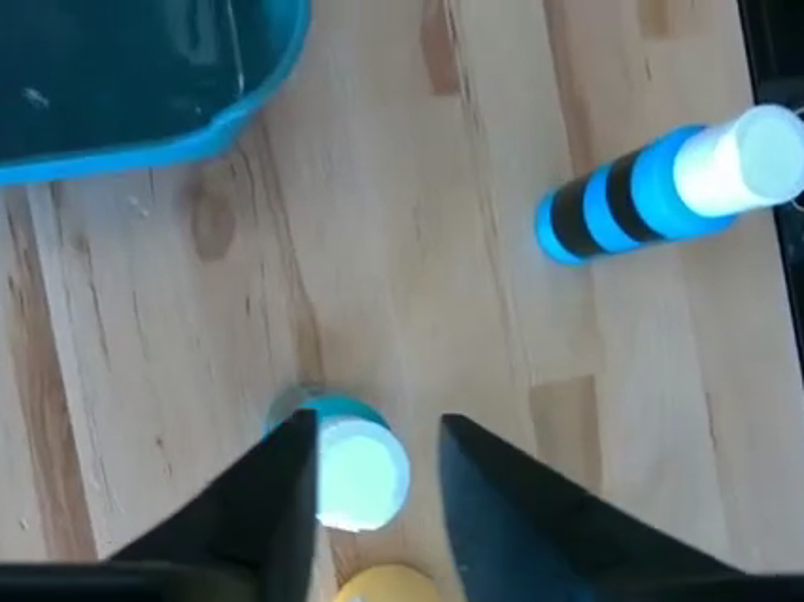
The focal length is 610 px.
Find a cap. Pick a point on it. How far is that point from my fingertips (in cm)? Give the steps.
Where the fingertips would meet: pixel (383, 451), depth ~ 11.0 cm
Cap: pixel (744, 163), depth ~ 16.2 cm
Ahead = object depth - fingertip depth = 16.2 - 11.0 = 5.2 cm
Right of the fingertips ~ 10.2 cm
Down from the fingertips ~ -6.8 cm
Straight-line distance = sqrt(ahead**2 + right**2 + down**2) = sqrt(5.2**2 + 10.2**2 + (-6.8)**2) = 13.3 cm
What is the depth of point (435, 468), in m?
0.252
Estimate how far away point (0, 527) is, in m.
0.226
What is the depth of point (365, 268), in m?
0.248
